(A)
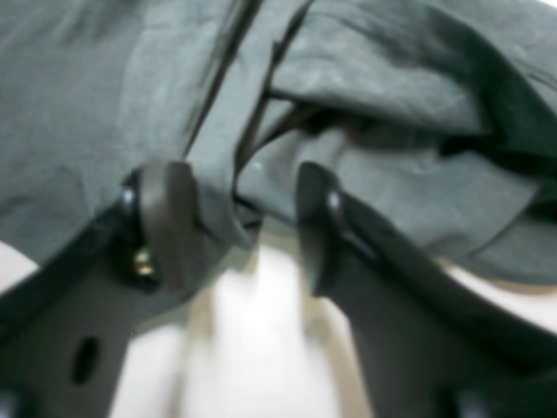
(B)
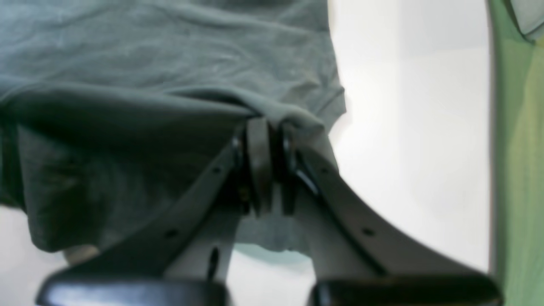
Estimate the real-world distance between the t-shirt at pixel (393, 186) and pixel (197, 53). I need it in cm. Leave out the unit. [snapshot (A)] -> 9.6
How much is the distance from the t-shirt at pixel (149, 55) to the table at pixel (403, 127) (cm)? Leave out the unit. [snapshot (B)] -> 24.5
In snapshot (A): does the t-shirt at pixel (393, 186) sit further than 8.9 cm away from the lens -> Yep
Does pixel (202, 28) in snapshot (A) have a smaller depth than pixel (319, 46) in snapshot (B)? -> Yep
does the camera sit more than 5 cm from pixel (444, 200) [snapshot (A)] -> Yep
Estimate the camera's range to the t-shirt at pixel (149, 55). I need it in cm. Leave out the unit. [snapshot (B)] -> 20.4
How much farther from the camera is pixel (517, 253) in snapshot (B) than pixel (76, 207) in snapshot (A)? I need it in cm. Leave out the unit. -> 6.7
